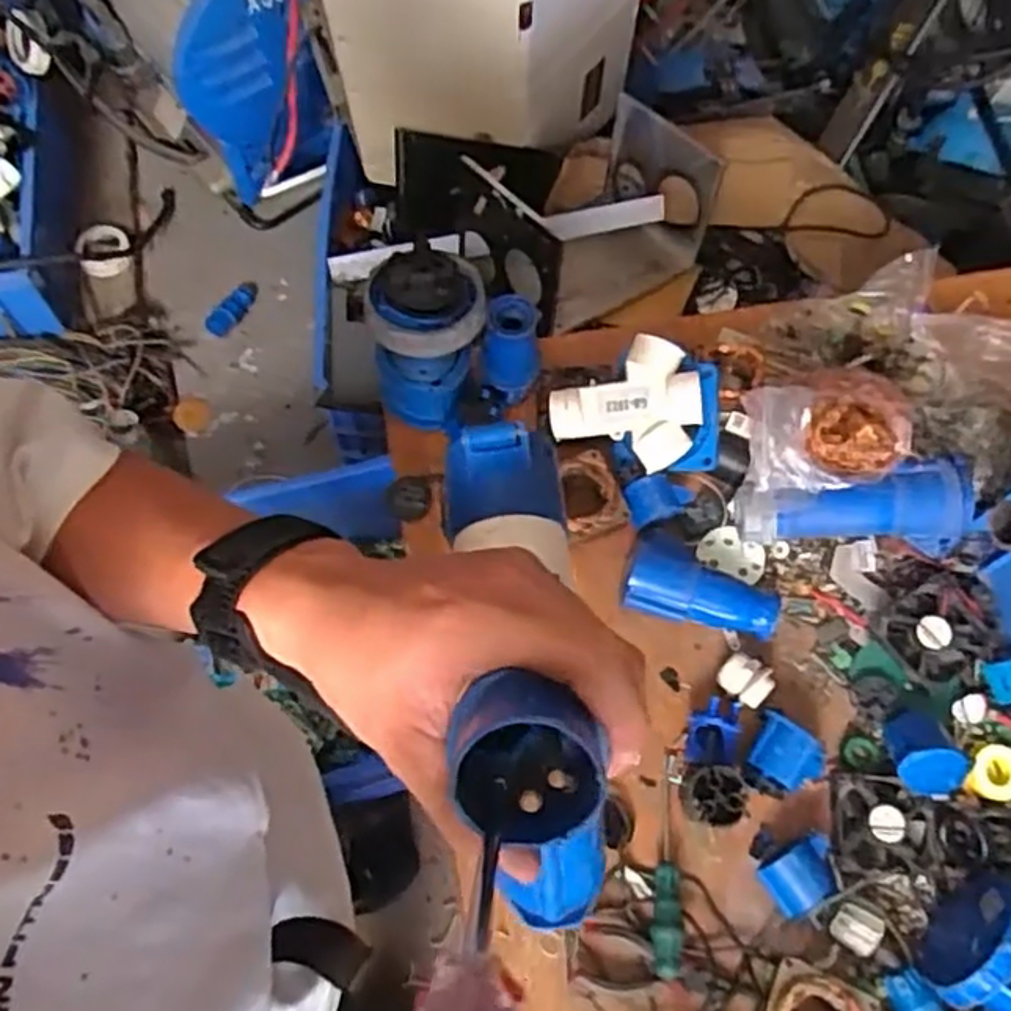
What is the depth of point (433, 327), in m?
0.82
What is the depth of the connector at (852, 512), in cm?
83.7
